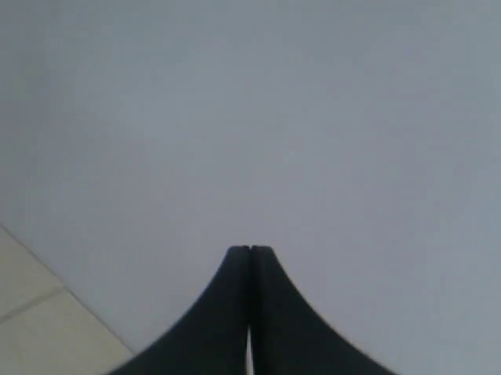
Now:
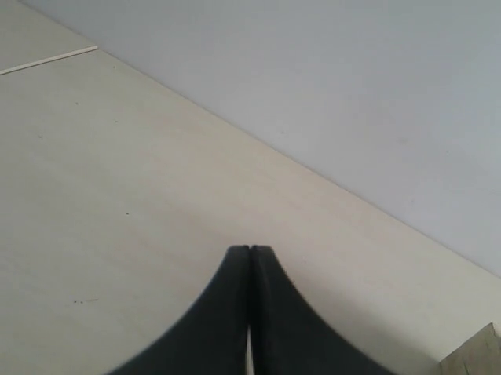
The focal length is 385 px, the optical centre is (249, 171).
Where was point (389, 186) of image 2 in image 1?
out of view
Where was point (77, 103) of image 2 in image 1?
out of view
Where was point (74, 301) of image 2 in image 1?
out of view
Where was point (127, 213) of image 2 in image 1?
out of view
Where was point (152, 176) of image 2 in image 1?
out of view
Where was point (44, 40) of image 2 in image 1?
out of view
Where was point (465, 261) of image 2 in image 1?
out of view
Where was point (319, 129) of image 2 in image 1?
out of view
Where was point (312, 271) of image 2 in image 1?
out of view
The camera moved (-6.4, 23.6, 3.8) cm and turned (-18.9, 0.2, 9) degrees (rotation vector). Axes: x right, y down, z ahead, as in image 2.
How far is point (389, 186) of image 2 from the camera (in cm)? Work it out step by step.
In image 1: out of view, so can't triangulate
Depth ≈ 65.4 cm
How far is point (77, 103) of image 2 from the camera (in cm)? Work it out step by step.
In image 1: out of view, so can't triangulate
Depth ≈ 50.8 cm
